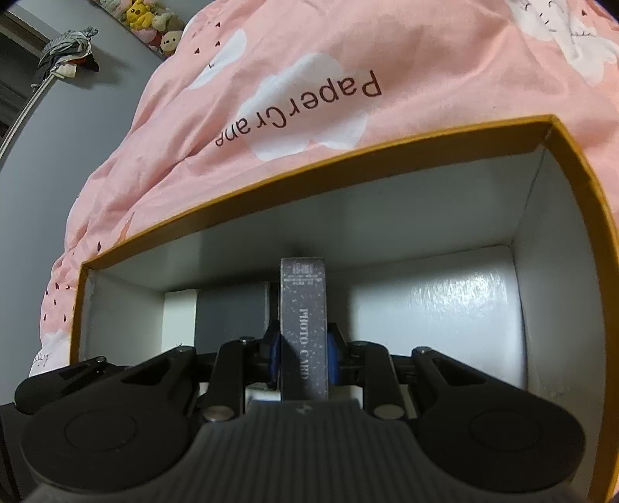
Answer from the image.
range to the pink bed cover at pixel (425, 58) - 17 centimeters
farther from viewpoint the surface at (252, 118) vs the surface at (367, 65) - the surface at (252, 118)
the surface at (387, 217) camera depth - 12 centimeters
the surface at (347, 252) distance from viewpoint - 16 centimeters
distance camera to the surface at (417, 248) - 16 centimeters
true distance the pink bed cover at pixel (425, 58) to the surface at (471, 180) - 15 centimeters
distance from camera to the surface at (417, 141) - 8 centimeters
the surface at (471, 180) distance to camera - 9 centimeters
